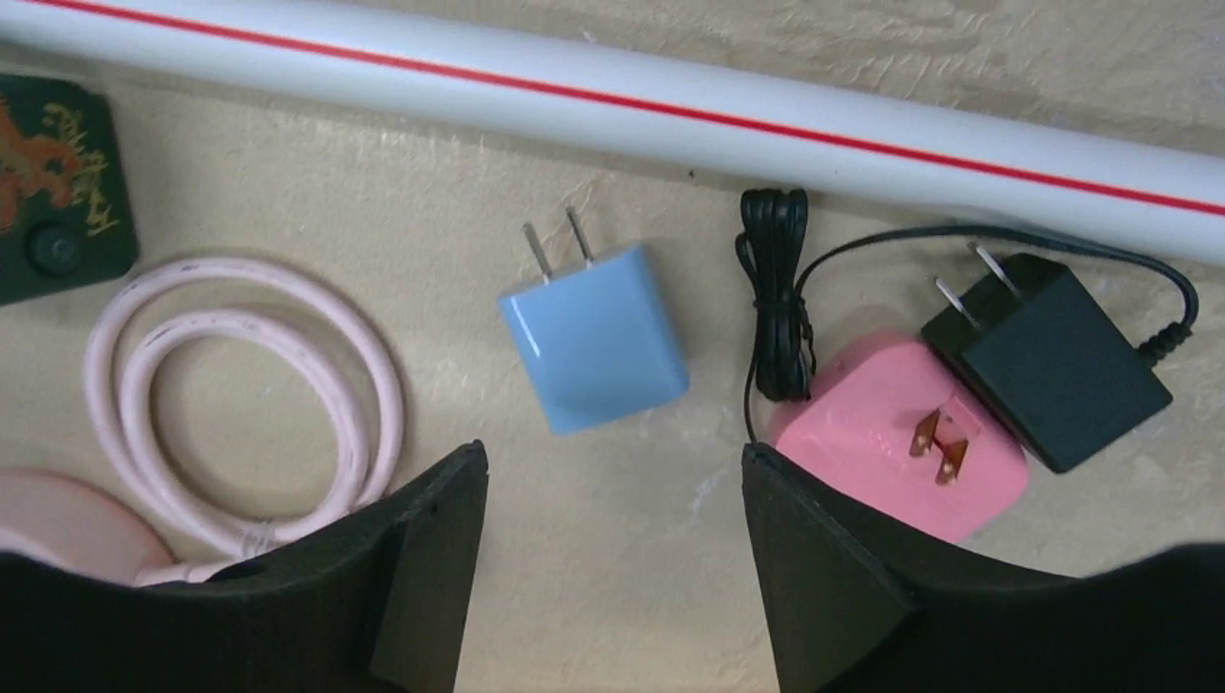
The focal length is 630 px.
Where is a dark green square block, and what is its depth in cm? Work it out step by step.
Position in the image: (58, 189)
Opposite edges: (70, 83), (70, 289)
Size in the image = 289 - 83 = 206 px
Physical size ~ 5.7 cm
Distance from the camera = focal length * physical size / size in the image = 630 * 5.7 / 206 = 17.4 cm
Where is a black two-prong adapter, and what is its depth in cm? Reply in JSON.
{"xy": [1046, 363], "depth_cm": 15.9}
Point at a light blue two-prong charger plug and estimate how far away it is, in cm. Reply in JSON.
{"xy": [592, 340], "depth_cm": 16.5}
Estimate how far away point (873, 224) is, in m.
0.18
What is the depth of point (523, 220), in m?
0.18
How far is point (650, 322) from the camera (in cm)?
16.4
